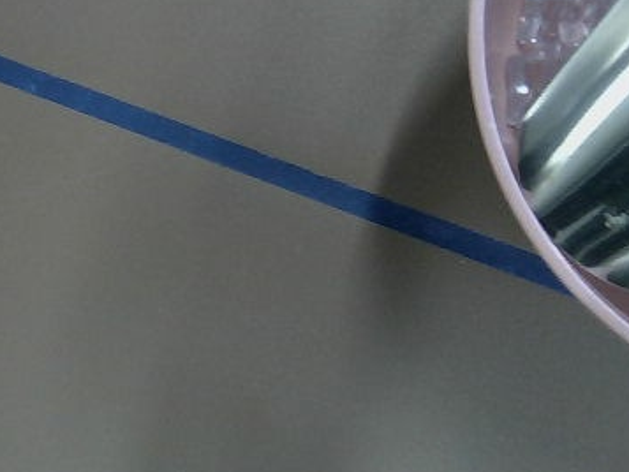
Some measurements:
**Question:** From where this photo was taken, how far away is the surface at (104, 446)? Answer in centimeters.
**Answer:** 31.7

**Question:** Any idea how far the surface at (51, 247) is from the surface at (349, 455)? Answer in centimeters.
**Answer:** 14.3

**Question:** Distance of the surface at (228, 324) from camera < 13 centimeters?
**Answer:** No

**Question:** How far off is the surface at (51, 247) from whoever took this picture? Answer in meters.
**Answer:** 0.320

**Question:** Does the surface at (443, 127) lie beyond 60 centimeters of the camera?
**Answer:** No

